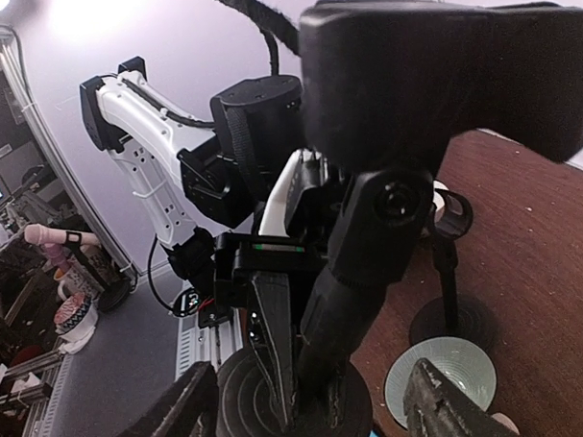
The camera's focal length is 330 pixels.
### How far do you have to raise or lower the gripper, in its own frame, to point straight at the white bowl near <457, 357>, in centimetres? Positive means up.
-17.4

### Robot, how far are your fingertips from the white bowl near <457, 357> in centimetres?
27.0

